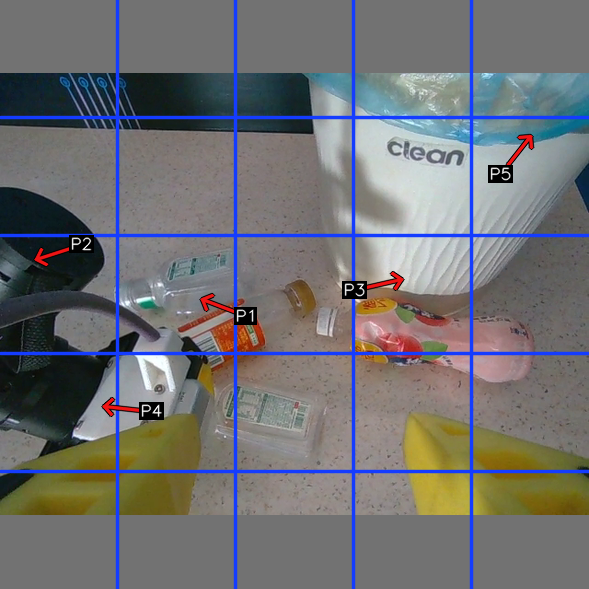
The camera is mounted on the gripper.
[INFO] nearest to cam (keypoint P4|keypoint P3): keypoint P4
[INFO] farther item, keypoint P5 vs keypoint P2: keypoint P5
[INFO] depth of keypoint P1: 42 cm
